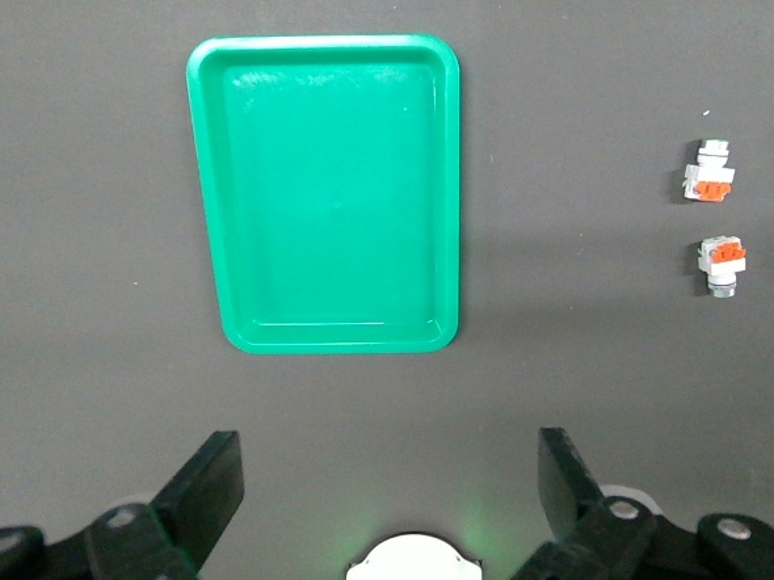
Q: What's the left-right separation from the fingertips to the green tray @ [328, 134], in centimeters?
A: left by 9.0 centimeters
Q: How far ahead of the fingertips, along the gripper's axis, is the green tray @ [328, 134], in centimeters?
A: 38.4 centimeters
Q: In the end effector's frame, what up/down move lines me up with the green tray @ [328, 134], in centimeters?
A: up by 17.2 centimeters
